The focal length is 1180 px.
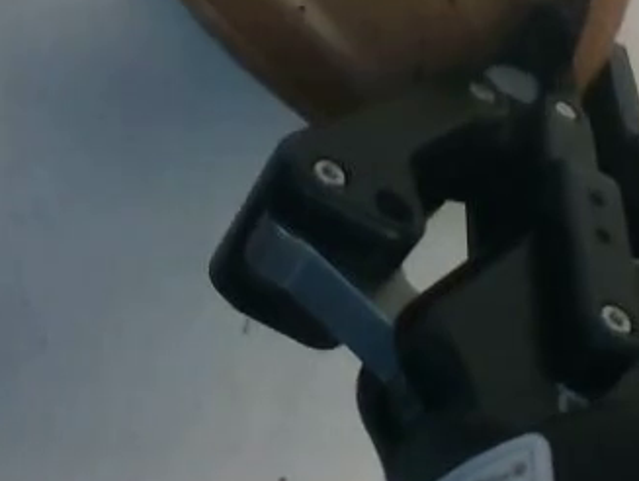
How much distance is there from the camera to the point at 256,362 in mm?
336

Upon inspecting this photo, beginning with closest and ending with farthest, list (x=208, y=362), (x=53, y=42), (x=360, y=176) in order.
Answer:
1. (x=360, y=176)
2. (x=53, y=42)
3. (x=208, y=362)

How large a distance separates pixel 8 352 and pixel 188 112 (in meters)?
0.09

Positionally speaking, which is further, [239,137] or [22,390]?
[22,390]

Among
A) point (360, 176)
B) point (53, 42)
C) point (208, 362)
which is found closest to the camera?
point (360, 176)

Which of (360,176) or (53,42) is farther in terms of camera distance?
(53,42)

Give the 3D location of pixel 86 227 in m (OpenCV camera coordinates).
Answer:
(-0.059, -0.003, 0.307)

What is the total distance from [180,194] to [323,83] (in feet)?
0.20

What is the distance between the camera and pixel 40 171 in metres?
0.30

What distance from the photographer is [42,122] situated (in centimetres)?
28.9

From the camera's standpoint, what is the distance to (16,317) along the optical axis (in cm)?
32.5

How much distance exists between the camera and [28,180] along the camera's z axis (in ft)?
0.98

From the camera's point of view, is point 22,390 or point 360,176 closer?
point 360,176

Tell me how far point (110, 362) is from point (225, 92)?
0.306ft

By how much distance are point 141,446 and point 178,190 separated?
93 mm

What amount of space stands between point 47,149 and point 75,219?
0.070 feet

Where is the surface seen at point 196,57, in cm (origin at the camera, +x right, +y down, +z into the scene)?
(-2.8, -4.2, 27.8)

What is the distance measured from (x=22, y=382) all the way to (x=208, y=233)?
75 millimetres

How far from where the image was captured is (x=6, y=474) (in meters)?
0.36

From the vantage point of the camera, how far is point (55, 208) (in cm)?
30.4

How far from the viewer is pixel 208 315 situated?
325mm

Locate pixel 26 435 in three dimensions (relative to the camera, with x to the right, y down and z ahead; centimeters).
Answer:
(-8.4, 5.6, 35.1)

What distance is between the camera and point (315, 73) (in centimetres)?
25.6
